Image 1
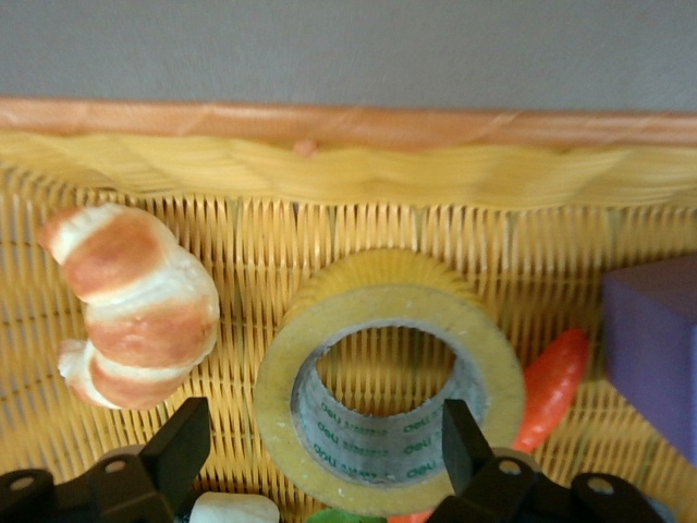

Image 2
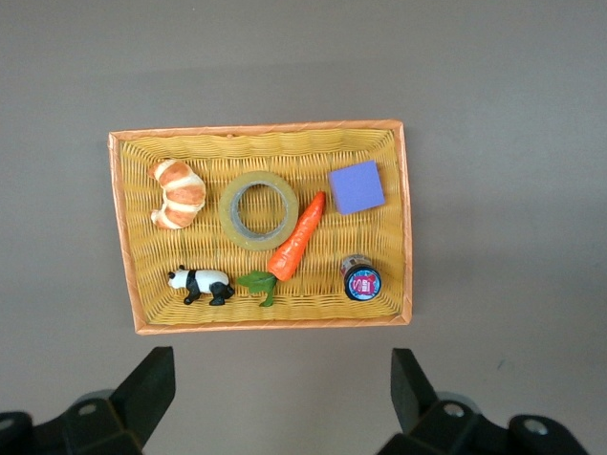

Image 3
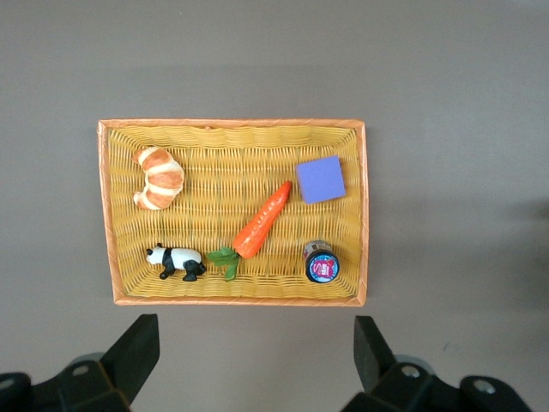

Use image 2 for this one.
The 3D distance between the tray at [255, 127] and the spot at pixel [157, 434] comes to 0.53 meters.
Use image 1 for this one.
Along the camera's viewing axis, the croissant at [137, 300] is 0.17 meters out.
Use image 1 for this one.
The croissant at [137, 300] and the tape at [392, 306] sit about 0.10 meters from each other.
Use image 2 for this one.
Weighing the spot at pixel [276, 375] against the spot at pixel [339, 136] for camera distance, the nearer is the spot at pixel [339, 136].
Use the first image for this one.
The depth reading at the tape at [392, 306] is 0.16 meters.
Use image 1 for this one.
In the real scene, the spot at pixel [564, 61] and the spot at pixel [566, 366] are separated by 0.13 meters, point to point.
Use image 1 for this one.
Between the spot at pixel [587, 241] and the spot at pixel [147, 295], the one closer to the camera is the spot at pixel [147, 295].
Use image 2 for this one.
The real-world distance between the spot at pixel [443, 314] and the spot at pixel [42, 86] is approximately 0.70 meters.
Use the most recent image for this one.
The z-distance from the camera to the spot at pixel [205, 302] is 0.51 meters.
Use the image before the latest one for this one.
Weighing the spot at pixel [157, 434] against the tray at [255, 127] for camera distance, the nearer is the tray at [255, 127].
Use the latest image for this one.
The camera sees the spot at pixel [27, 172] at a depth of 0.56 meters.
